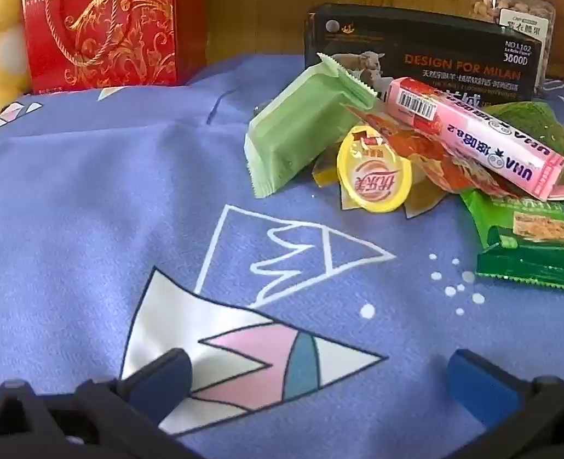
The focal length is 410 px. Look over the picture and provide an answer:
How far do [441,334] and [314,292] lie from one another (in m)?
0.056

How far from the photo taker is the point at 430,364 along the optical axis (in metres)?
0.140

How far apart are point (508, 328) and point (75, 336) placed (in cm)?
18.7

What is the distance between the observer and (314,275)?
17.7 cm

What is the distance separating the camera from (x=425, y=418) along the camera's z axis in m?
0.124

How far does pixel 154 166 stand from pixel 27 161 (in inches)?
5.21

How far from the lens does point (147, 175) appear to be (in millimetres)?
254

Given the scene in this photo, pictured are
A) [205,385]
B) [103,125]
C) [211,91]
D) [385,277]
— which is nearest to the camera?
[205,385]

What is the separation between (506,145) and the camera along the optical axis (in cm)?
19.7

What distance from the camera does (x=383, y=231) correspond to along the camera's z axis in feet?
0.660

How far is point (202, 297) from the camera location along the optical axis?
0.566 feet

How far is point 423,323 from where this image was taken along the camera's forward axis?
15.6 cm

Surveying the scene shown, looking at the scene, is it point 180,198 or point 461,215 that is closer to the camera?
point 461,215

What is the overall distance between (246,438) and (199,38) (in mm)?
449

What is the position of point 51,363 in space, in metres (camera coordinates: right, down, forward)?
(-0.100, 0.054, 0.147)

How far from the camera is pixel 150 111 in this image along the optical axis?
0.339m

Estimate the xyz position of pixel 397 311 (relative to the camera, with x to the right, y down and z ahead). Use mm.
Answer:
(47, 33, 160)

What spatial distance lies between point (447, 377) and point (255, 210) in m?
0.130

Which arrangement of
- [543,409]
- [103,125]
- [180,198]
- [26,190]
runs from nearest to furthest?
[543,409]
[180,198]
[26,190]
[103,125]

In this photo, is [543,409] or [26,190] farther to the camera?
[26,190]

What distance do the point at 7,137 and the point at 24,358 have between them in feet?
0.958

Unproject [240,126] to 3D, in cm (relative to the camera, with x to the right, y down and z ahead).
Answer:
(-3.2, -7.7, 30.0)

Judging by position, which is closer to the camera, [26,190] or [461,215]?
[461,215]
